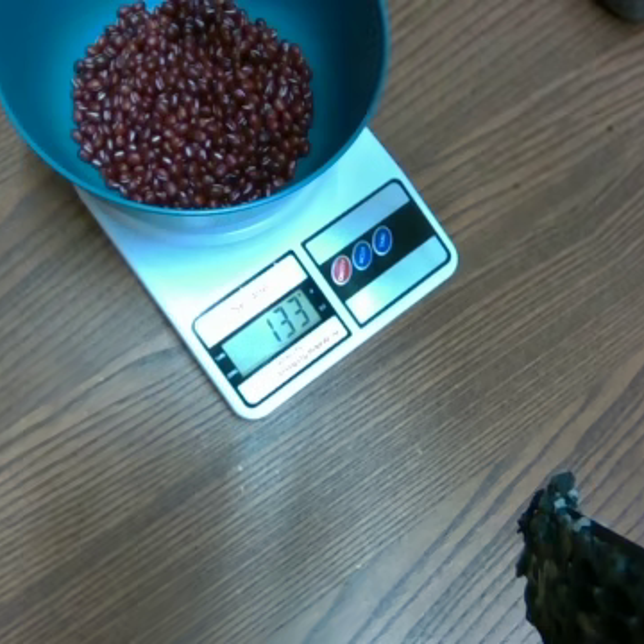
For the next grasp on the blue bowl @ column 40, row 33, shift left or shift right?
Answer:
left
Along the gripper's axis, how far is the white scale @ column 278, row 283 ahead of the jaws (mm)? No need to be exact.
Answer:
213
In order to align with the display @ column 281, row 324, should the arm translate left or right?
Answer:
right
sideways move needed to align with the white scale (mm)? No need to be exact.
Answer:
right by 13
Along the gripper's axis, how far is the blue bowl ahead of the jaws (mm)? No need to be exact.
Answer:
222
